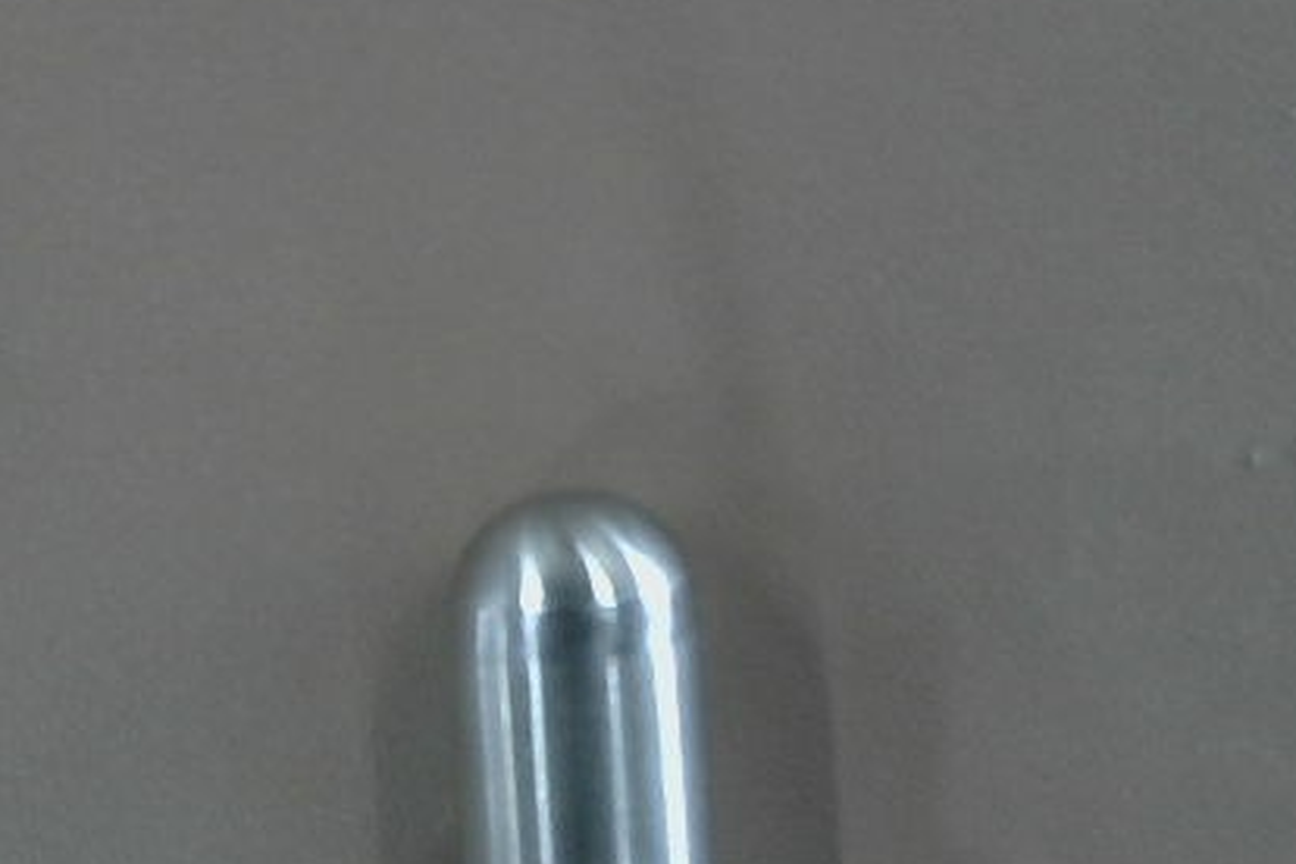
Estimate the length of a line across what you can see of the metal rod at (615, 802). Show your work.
Actual span ≈ 2.4 cm
Opposite edges: (468, 809), (703, 798)
Span in the image = √((703 − 468)² + (809 − 798)²) = 235 px
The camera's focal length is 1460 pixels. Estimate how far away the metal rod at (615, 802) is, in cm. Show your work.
Distance from the camera = focal length × actual span ÷ span in the image = 1460 × 2.4 ÷ 235 = 14.9 cm
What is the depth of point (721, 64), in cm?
15.0
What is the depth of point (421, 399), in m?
0.153
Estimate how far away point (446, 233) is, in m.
0.151
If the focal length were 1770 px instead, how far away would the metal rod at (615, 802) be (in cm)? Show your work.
Distance from the camera = focal length × actual span ÷ span in the image = 1770 × 2.4 ÷ 235 = 18.1 cm
